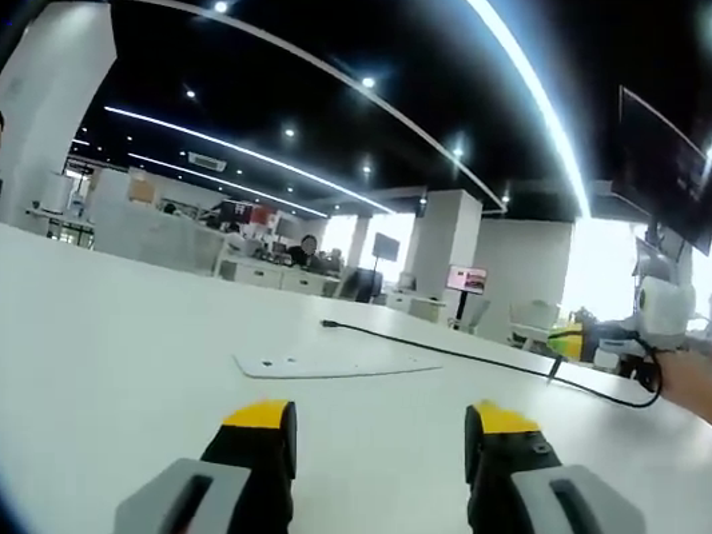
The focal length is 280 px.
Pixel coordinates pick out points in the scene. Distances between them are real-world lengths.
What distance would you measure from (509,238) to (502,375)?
530.2 centimetres

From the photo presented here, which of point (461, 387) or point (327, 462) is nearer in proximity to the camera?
point (327, 462)

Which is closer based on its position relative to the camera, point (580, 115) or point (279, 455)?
point (279, 455)

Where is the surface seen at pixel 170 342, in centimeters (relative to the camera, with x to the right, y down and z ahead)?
(-18.6, 7.4, 22.9)

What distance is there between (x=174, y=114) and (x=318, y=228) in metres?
4.240

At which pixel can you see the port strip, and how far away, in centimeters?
[341,369], 30.0 centimeters

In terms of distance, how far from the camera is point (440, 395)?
0.896ft

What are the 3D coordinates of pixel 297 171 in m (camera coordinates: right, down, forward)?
(-1.156, -1.845, 5.188)

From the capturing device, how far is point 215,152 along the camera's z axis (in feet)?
15.832

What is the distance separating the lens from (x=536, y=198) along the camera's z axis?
3861 mm

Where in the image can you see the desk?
(87,341)

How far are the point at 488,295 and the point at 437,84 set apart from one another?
402.8 centimetres

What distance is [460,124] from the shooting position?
2863 mm

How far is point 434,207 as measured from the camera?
4539 millimetres

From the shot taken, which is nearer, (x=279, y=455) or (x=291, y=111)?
(x=279, y=455)

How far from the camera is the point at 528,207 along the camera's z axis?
429.1 centimetres

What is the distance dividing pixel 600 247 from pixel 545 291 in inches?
50.72

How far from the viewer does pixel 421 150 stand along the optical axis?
12.329ft

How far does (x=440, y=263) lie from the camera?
4.258m
